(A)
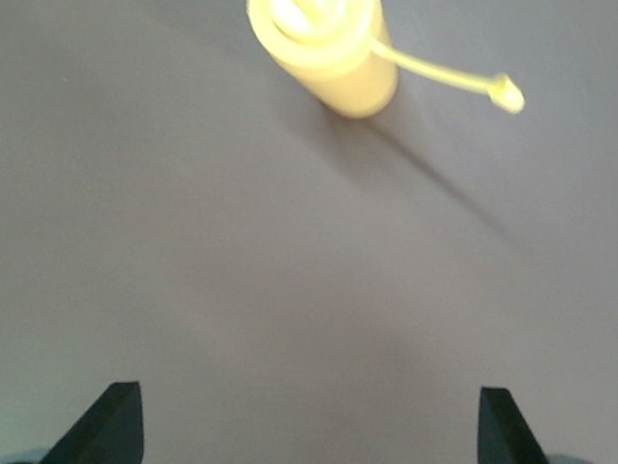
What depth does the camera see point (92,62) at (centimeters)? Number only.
46.9
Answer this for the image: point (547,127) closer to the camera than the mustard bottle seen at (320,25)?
No
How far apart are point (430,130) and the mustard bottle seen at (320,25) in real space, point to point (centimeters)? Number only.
18.4
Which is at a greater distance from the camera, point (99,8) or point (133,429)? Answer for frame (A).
point (99,8)
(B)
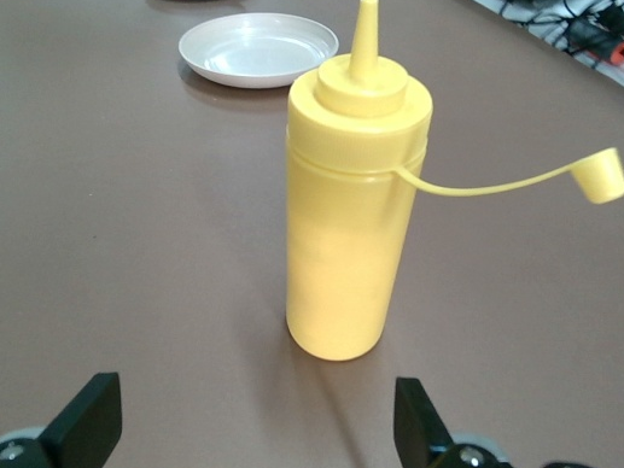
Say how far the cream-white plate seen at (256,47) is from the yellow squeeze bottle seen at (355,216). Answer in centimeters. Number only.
47.1
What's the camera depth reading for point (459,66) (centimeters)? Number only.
60.0
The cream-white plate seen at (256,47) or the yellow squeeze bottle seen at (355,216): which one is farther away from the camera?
cream-white plate
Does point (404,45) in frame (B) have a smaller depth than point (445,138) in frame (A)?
No
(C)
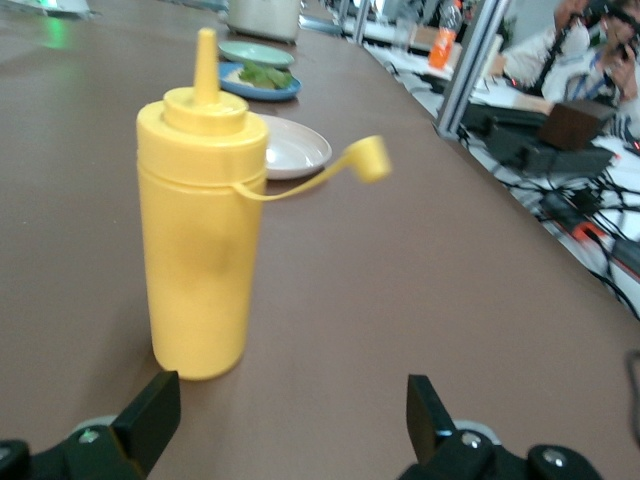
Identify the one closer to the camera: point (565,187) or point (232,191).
point (232,191)
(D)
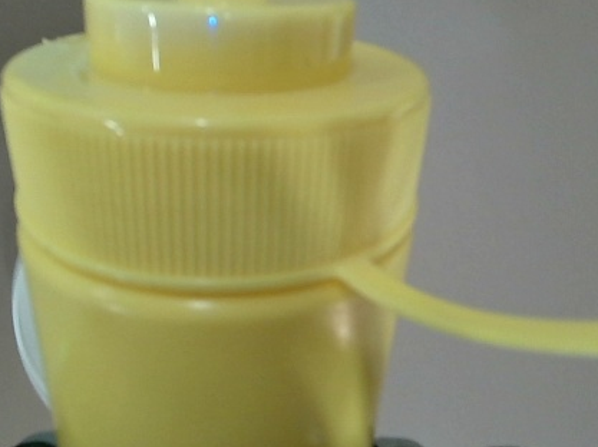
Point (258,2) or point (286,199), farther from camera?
point (258,2)
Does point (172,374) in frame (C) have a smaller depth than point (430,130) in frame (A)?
Yes
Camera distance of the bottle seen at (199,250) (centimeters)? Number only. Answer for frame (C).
19.0
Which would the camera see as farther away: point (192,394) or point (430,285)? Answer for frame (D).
point (430,285)
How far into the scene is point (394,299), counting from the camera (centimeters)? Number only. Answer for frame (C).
36.1
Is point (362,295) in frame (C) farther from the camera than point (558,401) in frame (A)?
No
